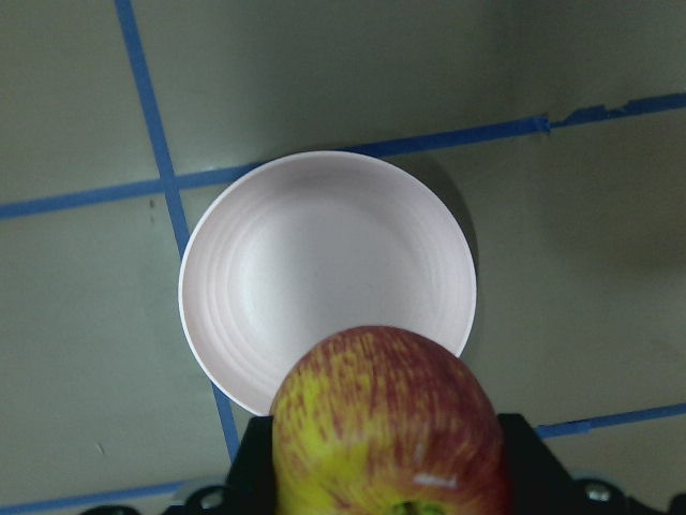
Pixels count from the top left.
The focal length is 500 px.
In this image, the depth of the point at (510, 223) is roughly 13.8 in.
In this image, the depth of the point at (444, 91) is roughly 12.8 in.
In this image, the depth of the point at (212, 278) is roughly 13.5 in.
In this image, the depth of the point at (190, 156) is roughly 13.0 in.
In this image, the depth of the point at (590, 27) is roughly 12.5 in.
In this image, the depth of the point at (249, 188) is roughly 12.5 in.
